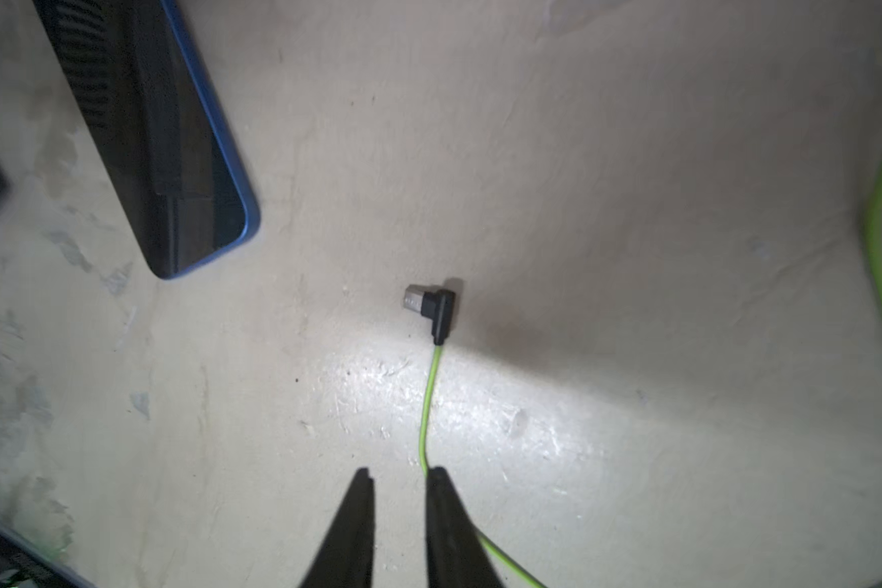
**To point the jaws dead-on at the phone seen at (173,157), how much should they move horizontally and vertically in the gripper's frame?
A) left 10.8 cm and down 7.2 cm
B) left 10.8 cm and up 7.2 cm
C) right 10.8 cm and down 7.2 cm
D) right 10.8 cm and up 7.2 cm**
B)

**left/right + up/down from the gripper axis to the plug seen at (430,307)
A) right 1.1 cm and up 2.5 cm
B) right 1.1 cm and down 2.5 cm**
A)

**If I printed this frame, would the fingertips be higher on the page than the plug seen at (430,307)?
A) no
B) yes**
A)

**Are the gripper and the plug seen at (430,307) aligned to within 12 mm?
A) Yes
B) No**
B)

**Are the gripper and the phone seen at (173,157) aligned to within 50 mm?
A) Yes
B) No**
B)

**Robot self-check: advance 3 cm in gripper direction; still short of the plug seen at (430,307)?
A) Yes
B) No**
A)

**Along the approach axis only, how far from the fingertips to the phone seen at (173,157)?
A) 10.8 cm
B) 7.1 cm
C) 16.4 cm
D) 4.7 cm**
A)

